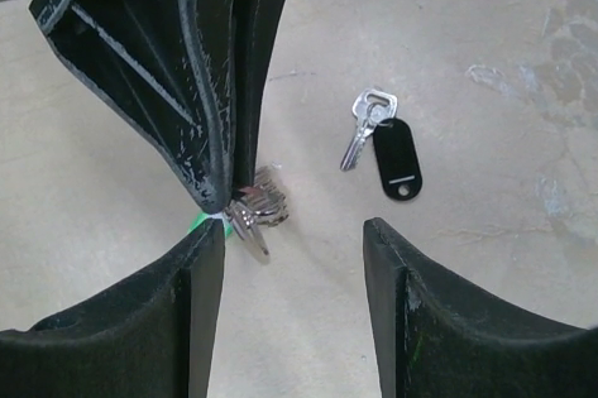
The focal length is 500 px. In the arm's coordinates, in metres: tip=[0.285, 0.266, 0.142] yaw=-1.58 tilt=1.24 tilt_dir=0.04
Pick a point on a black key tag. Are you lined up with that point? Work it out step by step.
Black key tag: pixel (396, 159)
Spot straight below the gripper: (329, 283)
Error right in the image: about 0.039 m
Error up in the image: about 0.067 m
Image right, in the arm's axes = (cos(yaw), sin(yaw)) = (cos(-1.58), sin(-1.58)) = (-0.009, -1.000)
Image up, in the arm's axes = (-sin(yaw), cos(yaw)) = (1.000, -0.009)
Move = error right * image right + error up * image up = 0.039 * (-0.009, -1.000) + 0.067 * (1.000, -0.009) = (0.067, -0.040) m
Target = tip + move = (0.285, 0.266) + (0.067, -0.040) = (0.352, 0.226) m
Length of the move = sqrt(0.067^2 + (-0.040)^2) = 0.078 m
Lined up (within 0.02 m)? 0.078 >= 0.02, so no
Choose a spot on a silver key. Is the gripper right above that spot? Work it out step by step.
Silver key: pixel (367, 118)
Spot straight below the gripper: (329, 283)
Error right in the image: about 0.025 m
Error up in the image: about 0.094 m
Image right, in the arm's axes = (cos(yaw), sin(yaw)) = (cos(-1.58), sin(-1.58)) = (-0.009, -1.000)
Image up, in the arm's axes = (-sin(yaw), cos(yaw)) = (1.000, -0.009)
Move = error right * image right + error up * image up = 0.025 * (-0.009, -1.000) + 0.094 * (1.000, -0.009) = (0.094, -0.026) m
Target = tip + move = (0.285, 0.266) + (0.094, -0.026) = (0.379, 0.240) m
Length of the move = sqrt(0.094^2 + (-0.026)^2) = 0.098 m
Lined up (within 0.02 m)? 0.098 >= 0.02, so no
